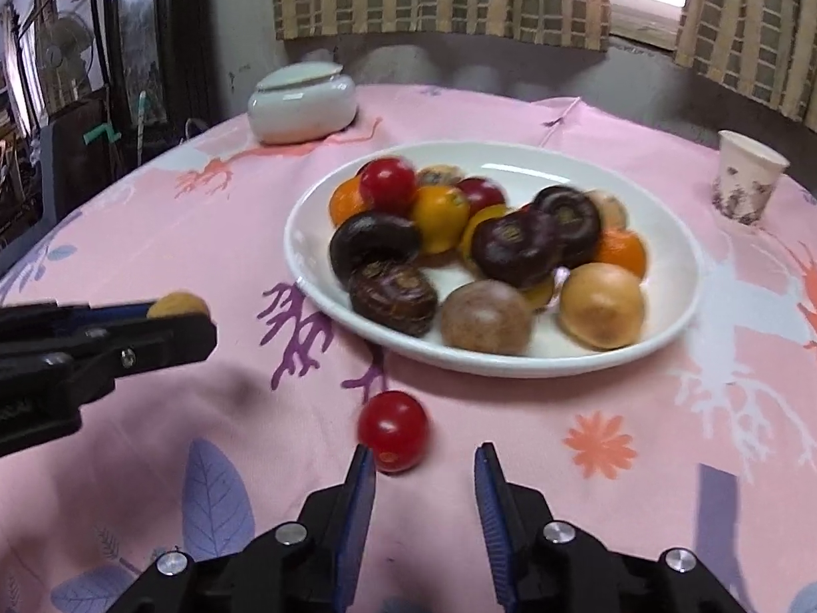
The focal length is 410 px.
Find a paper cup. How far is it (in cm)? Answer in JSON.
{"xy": [751, 168], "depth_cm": 23.8}
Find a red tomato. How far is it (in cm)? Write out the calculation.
Pixel: (392, 424)
Endpoints: (372, 398), (418, 463)
Apparent size = sqrt((418 - 372)^2 + (463 - 398)^2) = 80 px
Actual size: about 3.0 cm
Distance = focal length * actual size / apparent size = 410 * 3.0 / 80 = 15.4 cm
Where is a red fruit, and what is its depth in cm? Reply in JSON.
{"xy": [482, 193], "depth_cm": 22.7}
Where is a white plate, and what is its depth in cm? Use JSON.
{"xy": [522, 172], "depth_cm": 30.4}
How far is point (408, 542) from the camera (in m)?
0.135
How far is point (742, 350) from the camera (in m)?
0.187
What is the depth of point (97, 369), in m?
0.084
